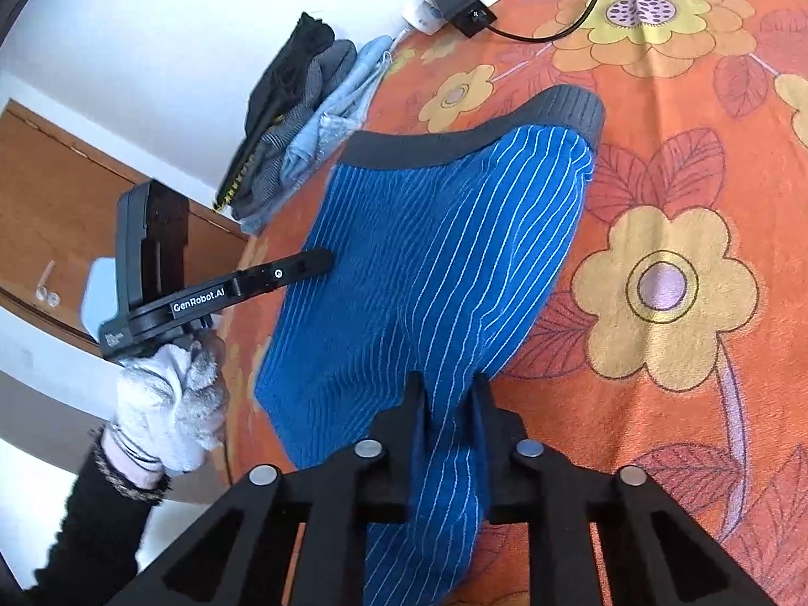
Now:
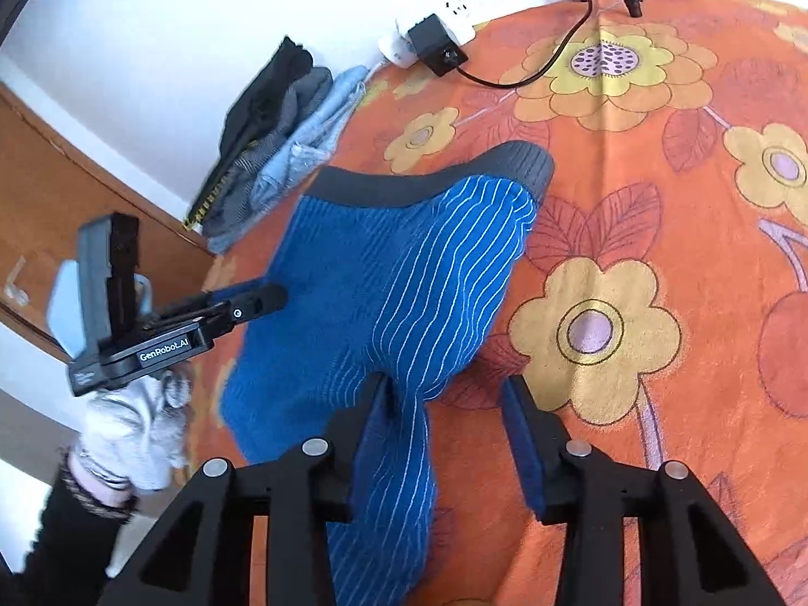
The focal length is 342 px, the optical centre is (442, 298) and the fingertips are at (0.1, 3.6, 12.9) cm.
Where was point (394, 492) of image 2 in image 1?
[435, 484]
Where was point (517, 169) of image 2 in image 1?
[569, 116]
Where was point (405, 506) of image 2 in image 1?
[449, 498]
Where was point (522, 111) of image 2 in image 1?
[562, 62]
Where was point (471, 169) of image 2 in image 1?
[517, 120]
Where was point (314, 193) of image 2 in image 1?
[347, 160]
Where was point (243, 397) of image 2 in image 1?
[278, 374]
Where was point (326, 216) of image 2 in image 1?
[362, 183]
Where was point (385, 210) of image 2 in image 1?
[425, 170]
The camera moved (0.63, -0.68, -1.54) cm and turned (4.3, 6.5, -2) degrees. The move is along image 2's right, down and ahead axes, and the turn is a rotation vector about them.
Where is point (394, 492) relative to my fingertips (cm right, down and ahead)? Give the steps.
Same point in image 1: (435, 484)
Lens distortion: too large to triangulate
Estimated depth ≈ 11.2 cm
Right of the camera ≈ -1.8 cm
Down from the camera ≈ 7.3 cm
Offset = (right, down, depth) − fingertips = (-1.8, 7.3, 11.2) − (0.1, 3.6, 12.9) = (-1.9, 3.7, -1.7) cm
Between the fingers? no
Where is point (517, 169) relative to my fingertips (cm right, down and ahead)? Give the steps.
Same point in image 1: (569, 116)
Lens distortion: too large to triangulate
Estimated depth ≈ 14.3 cm
Right of the camera ≈ 3.3 cm
Down from the camera ≈ -5.7 cm
Offset = (right, down, depth) − fingertips = (3.3, -5.7, 14.3) − (0.1, 3.6, 12.9) = (3.2, -9.3, 1.4) cm
Between the fingers? no
